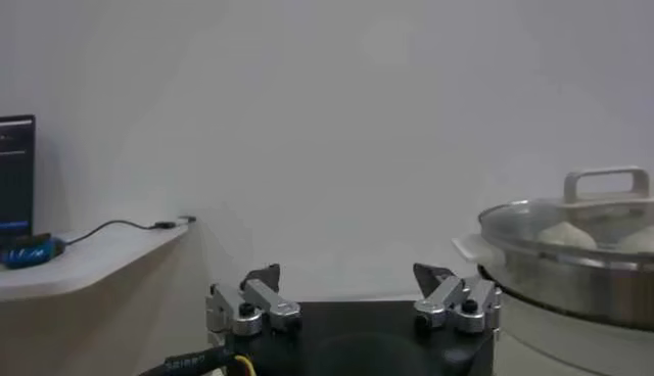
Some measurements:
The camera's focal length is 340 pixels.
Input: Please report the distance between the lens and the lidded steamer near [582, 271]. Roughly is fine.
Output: 32cm.
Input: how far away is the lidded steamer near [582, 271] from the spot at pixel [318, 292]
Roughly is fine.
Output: 53cm.
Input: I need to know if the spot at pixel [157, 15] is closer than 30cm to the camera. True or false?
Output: False.
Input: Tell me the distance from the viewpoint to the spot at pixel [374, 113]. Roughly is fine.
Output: 72cm.
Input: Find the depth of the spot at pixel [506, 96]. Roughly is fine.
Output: 72cm.
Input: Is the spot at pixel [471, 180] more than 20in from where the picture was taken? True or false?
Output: True.
